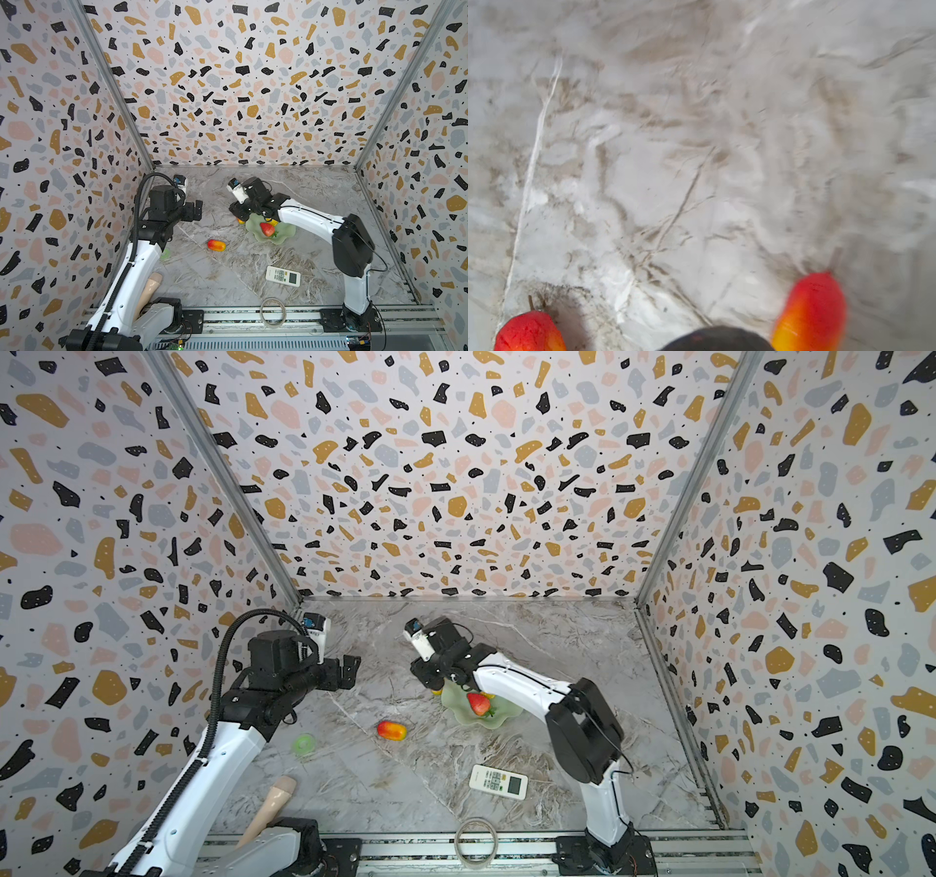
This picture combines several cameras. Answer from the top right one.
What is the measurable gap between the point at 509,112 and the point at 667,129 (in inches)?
5.98

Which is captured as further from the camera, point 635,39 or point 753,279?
point 635,39

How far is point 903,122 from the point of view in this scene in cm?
26.0

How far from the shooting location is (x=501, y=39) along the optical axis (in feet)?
1.17

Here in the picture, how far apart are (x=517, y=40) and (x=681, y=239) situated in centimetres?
26.1

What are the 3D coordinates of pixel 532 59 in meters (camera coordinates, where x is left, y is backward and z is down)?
(0.164, -0.341, -0.106)

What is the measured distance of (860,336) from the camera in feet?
0.70

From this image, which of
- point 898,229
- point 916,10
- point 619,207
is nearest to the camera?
point 898,229

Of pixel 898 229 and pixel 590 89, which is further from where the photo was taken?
pixel 590 89

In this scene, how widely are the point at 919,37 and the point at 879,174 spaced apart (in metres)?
0.13

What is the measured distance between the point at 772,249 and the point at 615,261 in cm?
11.7

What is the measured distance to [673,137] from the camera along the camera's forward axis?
11.31 inches

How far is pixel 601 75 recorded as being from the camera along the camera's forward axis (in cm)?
32.1

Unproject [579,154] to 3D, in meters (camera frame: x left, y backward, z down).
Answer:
(0.103, -0.295, -0.017)

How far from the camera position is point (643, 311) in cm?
24.1

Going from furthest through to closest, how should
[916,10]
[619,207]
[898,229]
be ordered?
[916,10] → [619,207] → [898,229]

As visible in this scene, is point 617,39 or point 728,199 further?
point 617,39

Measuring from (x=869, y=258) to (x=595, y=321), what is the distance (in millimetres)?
197

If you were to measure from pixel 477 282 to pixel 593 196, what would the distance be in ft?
0.34

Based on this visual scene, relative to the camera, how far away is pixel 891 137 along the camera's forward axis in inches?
10.14

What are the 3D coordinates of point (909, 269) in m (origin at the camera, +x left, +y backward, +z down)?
(-0.142, -0.223, 0.060)

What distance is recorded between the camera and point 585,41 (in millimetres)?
339

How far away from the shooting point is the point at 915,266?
0.22 m
